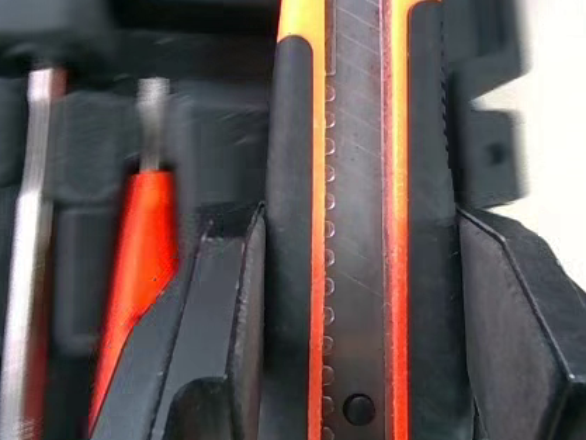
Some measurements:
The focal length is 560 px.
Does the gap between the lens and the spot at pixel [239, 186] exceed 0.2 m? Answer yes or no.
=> no
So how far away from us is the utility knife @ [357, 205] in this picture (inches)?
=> 3.8 in
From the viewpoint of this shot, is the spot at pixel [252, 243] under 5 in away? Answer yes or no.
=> yes
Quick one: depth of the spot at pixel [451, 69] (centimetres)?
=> 10.9 cm
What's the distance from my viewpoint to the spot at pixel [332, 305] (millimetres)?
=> 95 mm
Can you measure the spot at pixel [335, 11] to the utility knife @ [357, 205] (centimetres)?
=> 3.8 cm
